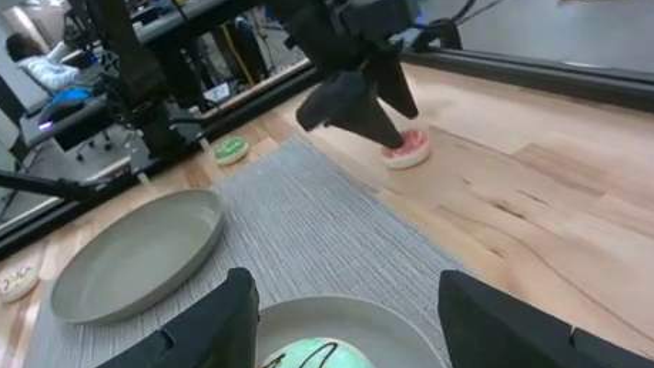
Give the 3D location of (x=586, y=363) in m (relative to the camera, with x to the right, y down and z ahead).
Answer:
(0.036, 0.025, 0.064)

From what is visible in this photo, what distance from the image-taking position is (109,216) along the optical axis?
25.19 inches

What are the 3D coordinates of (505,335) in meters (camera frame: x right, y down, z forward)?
(0.030, 0.025, 0.077)

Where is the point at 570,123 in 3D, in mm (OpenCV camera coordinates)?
(208, -51, 406)

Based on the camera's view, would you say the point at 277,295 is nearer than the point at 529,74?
Yes

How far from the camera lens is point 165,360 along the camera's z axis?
0.204 ft

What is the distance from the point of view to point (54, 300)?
429 mm

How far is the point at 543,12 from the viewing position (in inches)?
117.69

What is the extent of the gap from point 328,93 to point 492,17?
324.8 cm

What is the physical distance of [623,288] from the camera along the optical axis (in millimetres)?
258

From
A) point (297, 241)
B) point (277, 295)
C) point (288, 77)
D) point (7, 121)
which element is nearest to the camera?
point (277, 295)

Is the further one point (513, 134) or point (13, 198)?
point (13, 198)

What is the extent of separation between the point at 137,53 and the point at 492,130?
47.2 centimetres

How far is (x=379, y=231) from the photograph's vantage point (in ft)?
1.240

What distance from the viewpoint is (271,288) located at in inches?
14.52

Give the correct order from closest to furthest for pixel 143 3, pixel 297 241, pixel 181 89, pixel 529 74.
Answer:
1. pixel 297 241
2. pixel 529 74
3. pixel 181 89
4. pixel 143 3

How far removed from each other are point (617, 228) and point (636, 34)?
2.526 meters

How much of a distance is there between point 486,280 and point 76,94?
1214 millimetres

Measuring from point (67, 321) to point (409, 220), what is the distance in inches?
12.47

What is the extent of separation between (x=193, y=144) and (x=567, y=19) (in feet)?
8.977

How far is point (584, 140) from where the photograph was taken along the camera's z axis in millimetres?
380

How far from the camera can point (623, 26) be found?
2.443 metres
